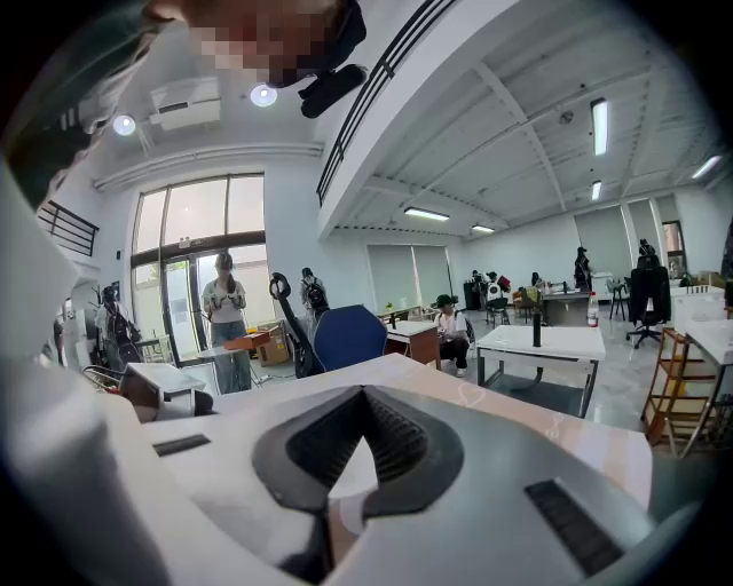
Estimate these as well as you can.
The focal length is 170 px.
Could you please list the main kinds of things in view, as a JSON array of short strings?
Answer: ["gripper", "people", "tables", "chairs", "bottles", "cardboard boxes", "glass doors", "windows", "ceiling lights", "railings", "wooden shelf rack"]
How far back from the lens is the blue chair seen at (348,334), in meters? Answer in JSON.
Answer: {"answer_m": 1.02}
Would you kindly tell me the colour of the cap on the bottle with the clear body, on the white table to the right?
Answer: The bottle's cap is red.
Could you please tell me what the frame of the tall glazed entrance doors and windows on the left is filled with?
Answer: The frame appears to be filled with clear glass panes.
